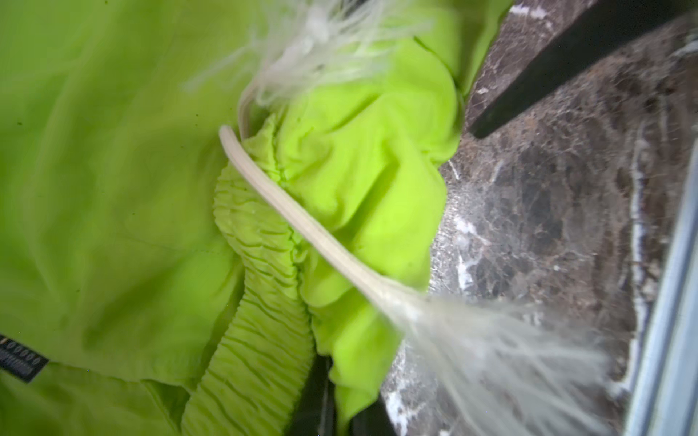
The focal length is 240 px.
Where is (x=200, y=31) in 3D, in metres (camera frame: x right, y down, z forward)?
(-0.081, -0.099, 0.140)

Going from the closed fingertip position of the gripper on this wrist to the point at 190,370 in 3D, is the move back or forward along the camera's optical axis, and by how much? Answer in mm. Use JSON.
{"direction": "forward", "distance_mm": 28}

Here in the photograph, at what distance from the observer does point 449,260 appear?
0.519 feet

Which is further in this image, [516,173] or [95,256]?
[516,173]

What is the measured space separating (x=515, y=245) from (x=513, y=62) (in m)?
0.118

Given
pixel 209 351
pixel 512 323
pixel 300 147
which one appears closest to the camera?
pixel 300 147

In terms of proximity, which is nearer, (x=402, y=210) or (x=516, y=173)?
(x=402, y=210)

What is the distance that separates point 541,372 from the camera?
0.161 metres

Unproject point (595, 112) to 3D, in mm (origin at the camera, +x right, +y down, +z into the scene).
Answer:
(178, -69, 172)

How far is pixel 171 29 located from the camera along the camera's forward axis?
142mm

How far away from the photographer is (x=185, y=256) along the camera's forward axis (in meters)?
0.130

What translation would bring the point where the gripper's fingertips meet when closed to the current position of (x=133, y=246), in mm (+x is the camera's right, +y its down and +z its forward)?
(-111, -36, 34)

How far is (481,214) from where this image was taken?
16.2 centimetres

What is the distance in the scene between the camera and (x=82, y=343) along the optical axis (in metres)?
0.125

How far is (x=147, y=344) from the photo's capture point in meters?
0.124

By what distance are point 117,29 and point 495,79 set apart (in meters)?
0.236

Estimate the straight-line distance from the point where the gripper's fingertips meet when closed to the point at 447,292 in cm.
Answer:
9.1

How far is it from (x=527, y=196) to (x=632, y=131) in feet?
0.304

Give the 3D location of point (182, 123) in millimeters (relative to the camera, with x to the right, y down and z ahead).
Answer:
(-87, -48, 133)

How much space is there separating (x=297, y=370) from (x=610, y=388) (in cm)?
21.3

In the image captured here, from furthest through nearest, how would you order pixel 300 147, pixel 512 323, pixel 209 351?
1. pixel 512 323
2. pixel 209 351
3. pixel 300 147

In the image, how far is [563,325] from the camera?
0.531 feet

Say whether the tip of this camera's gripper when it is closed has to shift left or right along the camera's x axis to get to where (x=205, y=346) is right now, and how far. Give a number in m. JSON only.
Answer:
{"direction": "left", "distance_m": 0.071}

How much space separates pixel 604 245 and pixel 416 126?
0.572ft

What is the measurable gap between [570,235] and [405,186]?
156 mm

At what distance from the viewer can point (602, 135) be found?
0.563ft
